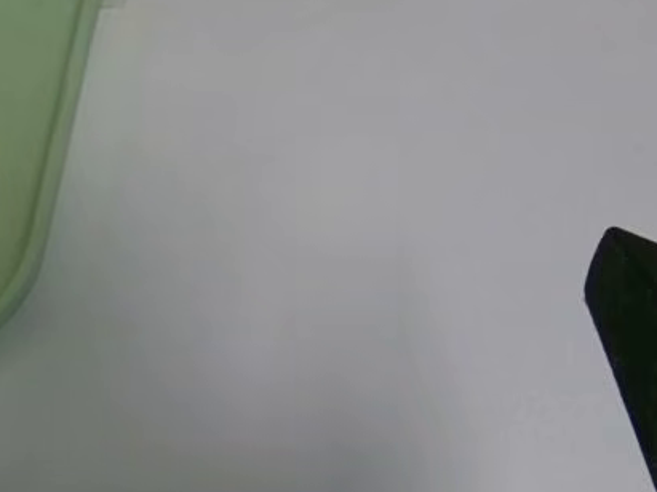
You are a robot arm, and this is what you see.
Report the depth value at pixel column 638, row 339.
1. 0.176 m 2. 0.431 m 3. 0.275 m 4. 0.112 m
4. 0.112 m
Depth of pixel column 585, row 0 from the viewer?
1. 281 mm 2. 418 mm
1. 281 mm
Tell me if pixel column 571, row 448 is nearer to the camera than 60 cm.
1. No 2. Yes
2. Yes
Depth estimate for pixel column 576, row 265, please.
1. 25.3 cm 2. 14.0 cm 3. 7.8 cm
1. 25.3 cm
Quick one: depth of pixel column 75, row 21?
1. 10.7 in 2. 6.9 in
1. 10.7 in
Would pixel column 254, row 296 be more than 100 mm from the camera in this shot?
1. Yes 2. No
1. Yes
